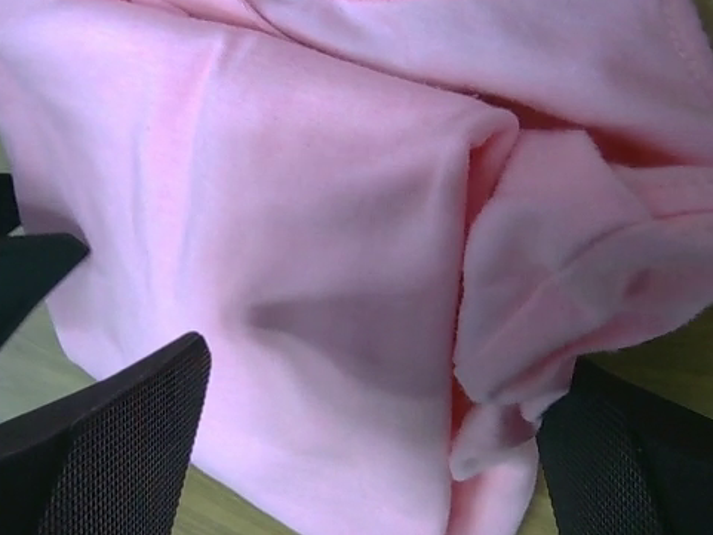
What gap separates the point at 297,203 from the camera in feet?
0.420

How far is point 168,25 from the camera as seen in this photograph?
0.473 ft

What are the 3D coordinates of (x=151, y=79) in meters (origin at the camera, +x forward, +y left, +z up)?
(0.149, 0.052, 0.048)

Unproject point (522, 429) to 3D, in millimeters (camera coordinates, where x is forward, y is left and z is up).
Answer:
(131, -38, -37)

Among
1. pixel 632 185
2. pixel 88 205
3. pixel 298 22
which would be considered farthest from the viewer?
pixel 88 205

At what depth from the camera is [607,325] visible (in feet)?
0.324

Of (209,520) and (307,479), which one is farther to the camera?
(209,520)

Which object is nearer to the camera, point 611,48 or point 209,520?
point 611,48

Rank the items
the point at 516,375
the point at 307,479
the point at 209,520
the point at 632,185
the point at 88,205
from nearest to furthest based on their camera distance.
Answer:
the point at 632,185 → the point at 516,375 → the point at 307,479 → the point at 88,205 → the point at 209,520

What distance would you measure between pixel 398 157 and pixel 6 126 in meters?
0.182

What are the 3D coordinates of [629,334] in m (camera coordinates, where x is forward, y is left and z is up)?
(0.100, -0.048, -0.012)

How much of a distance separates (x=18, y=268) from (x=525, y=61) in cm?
19.4

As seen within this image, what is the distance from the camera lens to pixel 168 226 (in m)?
0.167

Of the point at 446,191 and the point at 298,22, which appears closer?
the point at 446,191

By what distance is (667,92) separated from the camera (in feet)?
0.299

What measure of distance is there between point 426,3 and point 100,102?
0.106 meters

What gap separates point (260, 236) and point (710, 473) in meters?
0.105

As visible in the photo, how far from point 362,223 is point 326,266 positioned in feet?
0.055

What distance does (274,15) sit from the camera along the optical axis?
135 mm

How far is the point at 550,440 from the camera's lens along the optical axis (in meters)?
0.123

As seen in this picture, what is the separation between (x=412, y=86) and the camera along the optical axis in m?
0.111

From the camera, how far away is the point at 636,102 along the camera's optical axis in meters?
0.092
